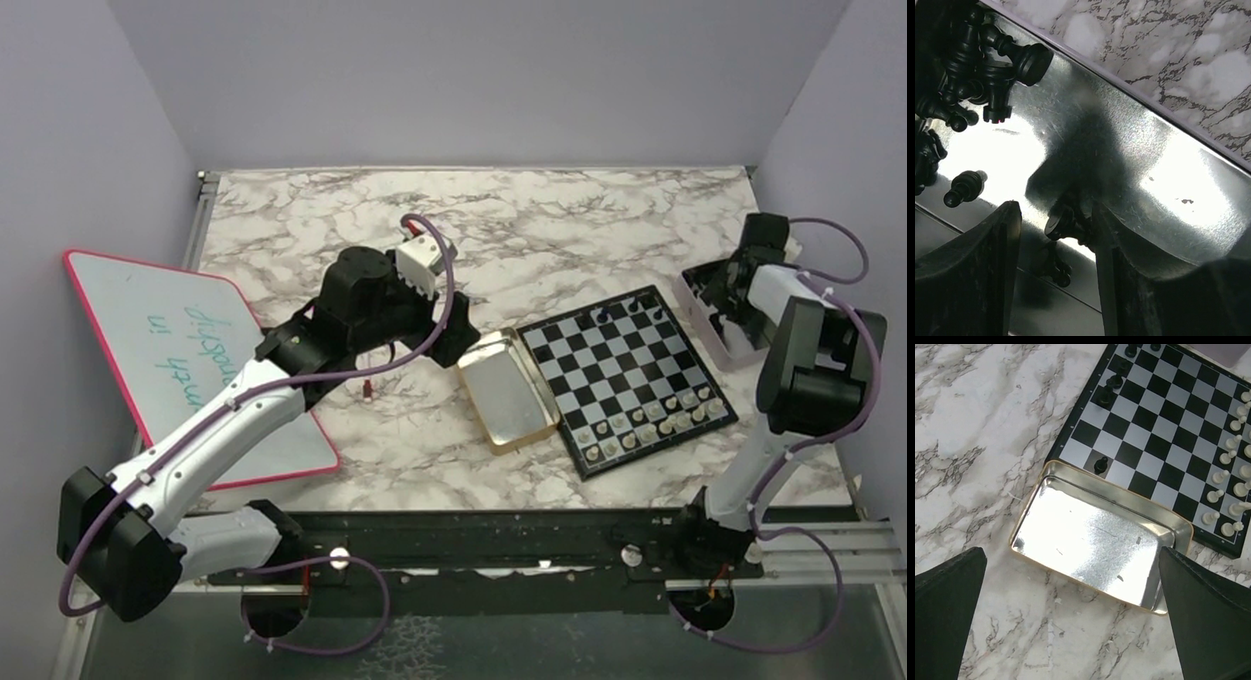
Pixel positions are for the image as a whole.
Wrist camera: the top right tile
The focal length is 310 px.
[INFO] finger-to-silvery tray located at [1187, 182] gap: 6.9 cm
